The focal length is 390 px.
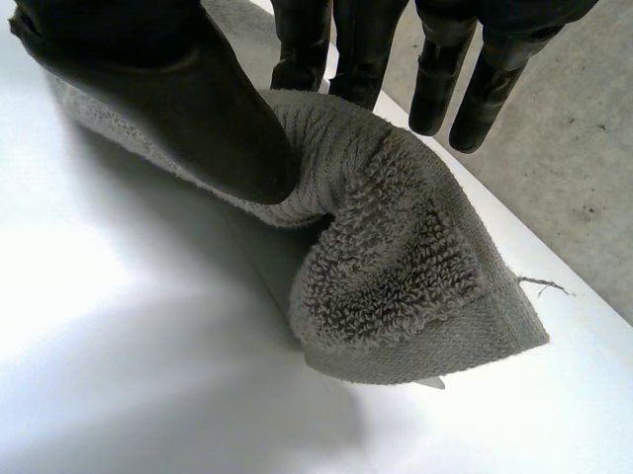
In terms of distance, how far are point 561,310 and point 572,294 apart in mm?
49

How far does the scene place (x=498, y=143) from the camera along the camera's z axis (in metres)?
0.636

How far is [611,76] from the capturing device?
529mm

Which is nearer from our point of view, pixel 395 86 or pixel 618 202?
pixel 618 202

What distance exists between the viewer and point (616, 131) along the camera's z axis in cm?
52.8

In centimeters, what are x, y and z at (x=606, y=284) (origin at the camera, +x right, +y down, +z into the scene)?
(41.5, 7.2, 54.5)

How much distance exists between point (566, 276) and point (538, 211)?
0.356 ft

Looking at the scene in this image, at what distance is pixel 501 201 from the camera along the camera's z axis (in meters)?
0.635

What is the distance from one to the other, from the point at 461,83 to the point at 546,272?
350 mm

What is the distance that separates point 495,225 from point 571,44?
11.21 inches

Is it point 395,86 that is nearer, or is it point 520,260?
point 520,260

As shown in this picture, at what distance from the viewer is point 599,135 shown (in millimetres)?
541

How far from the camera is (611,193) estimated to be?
53.6cm

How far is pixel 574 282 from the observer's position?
54.3 centimetres

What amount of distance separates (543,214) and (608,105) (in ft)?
0.558

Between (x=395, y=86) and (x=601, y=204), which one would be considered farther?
(x=395, y=86)

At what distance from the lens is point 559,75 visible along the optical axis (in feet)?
1.876

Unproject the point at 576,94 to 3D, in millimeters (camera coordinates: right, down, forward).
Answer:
(381, -202, 558)

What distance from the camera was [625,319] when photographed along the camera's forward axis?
530 mm

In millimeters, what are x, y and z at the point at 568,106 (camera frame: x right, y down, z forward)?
(374, -188, 566)

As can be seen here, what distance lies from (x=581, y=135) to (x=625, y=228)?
144 mm
